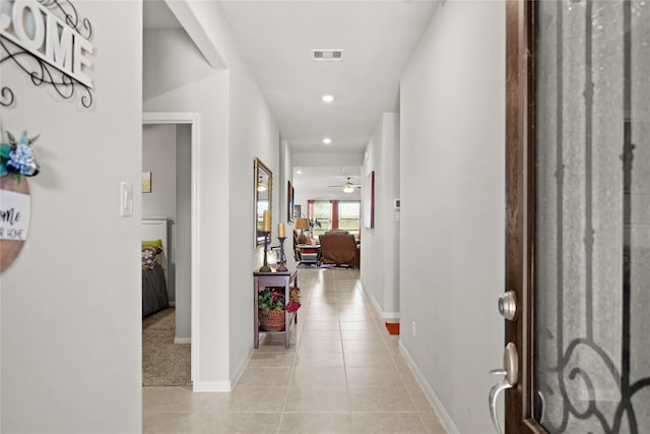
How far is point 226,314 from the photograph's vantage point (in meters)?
2.95

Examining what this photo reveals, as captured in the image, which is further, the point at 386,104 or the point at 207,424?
the point at 386,104

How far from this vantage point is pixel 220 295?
296 centimetres

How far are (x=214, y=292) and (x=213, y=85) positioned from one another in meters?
1.48

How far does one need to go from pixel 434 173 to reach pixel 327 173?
8.85 metres

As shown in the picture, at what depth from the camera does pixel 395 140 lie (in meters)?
5.30

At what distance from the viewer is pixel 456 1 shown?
7.50ft

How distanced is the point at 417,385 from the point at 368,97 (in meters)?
3.08

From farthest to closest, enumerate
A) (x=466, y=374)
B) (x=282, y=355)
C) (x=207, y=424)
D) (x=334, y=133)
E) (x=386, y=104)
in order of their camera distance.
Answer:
(x=334, y=133)
(x=386, y=104)
(x=282, y=355)
(x=207, y=424)
(x=466, y=374)

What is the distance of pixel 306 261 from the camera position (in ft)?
37.2

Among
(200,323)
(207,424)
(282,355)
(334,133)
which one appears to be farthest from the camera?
(334,133)

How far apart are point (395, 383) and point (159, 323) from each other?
292cm

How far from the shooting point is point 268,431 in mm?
2387

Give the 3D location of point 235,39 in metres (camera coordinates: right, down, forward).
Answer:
(-0.69, -1.37, 3.19)

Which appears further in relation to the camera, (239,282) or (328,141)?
(328,141)

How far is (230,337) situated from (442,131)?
2044 millimetres

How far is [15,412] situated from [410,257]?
2.82 m

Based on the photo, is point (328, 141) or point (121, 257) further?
point (328, 141)

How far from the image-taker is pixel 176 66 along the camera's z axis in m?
2.99

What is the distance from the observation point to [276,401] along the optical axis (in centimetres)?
278

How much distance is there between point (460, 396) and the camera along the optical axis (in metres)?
2.15

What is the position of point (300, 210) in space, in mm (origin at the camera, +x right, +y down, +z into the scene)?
(-1068, -262, 17719)

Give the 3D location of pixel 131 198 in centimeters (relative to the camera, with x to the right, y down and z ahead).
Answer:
(-69, -7, 148)
